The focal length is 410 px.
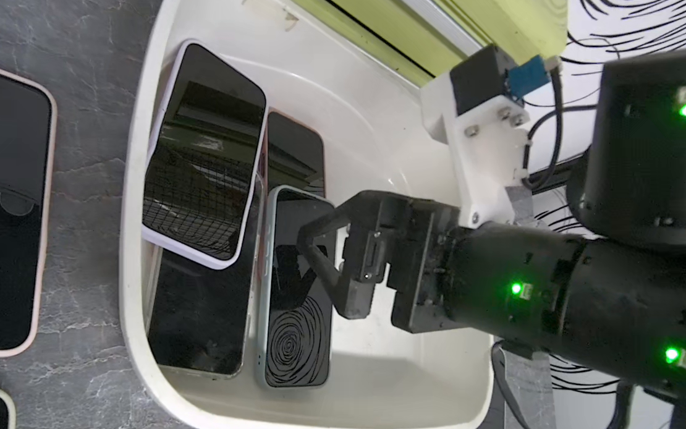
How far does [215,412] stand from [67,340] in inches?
4.07

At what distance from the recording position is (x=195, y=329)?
0.829ft

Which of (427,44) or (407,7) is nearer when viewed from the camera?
(407,7)

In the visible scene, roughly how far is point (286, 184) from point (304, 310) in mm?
104

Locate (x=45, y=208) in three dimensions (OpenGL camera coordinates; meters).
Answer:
(-0.172, 0.005, -0.216)

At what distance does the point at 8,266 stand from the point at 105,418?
98mm

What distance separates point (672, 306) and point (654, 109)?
0.211 feet

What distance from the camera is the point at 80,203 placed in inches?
9.48

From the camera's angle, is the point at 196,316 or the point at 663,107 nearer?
the point at 663,107

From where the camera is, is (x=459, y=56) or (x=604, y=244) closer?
(x=604, y=244)

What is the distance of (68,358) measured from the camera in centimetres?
21.0

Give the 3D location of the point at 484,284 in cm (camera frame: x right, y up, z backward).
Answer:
(6.7, -3.3, -21.7)

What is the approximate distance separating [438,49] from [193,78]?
224mm

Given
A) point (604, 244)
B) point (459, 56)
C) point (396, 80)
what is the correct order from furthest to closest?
1. point (459, 56)
2. point (396, 80)
3. point (604, 244)

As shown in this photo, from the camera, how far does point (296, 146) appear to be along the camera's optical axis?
1.259 feet

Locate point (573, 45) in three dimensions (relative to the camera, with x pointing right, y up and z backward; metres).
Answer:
(0.288, 0.197, -0.632)

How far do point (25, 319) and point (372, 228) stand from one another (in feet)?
0.634

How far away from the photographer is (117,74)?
0.286 metres

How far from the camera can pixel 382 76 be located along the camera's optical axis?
1.242ft

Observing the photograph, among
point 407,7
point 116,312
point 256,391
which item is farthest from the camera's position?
point 407,7

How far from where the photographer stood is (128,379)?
23.1cm

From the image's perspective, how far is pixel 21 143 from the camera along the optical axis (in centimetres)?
21.7

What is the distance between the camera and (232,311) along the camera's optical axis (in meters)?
0.278
